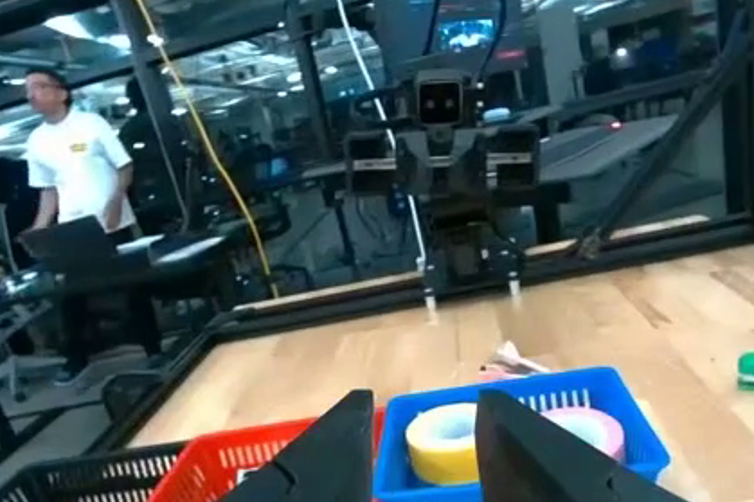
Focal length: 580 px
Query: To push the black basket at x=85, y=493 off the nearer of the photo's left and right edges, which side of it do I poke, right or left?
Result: Right
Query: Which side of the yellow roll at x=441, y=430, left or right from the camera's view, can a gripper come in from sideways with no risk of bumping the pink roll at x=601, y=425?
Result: Left
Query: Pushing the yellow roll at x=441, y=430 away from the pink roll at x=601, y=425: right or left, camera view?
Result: Left
